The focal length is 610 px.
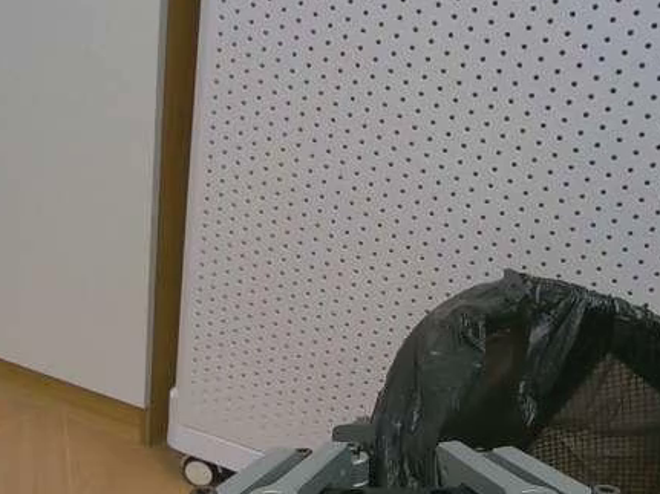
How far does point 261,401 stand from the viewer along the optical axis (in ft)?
2.552

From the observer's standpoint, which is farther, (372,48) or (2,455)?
(2,455)

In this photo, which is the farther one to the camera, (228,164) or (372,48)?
(228,164)

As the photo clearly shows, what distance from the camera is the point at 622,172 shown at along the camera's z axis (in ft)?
1.874

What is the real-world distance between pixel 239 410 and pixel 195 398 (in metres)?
0.069

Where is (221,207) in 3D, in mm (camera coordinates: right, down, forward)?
(-131, -47, 736)

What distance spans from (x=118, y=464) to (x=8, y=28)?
59.8 centimetres

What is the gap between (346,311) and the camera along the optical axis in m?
0.706

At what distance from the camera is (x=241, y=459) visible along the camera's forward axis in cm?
80.4

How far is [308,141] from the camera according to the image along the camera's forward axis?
2.224ft

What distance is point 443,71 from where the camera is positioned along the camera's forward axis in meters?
0.612

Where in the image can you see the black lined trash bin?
(594, 410)

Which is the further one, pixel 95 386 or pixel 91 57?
pixel 95 386

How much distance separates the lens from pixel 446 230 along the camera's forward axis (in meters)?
0.643

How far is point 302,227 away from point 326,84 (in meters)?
0.159

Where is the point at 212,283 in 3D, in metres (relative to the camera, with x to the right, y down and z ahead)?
(-0.149, 0.047, 0.767)

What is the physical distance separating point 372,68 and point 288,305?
0.289 metres

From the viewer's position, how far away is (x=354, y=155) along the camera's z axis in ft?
2.176
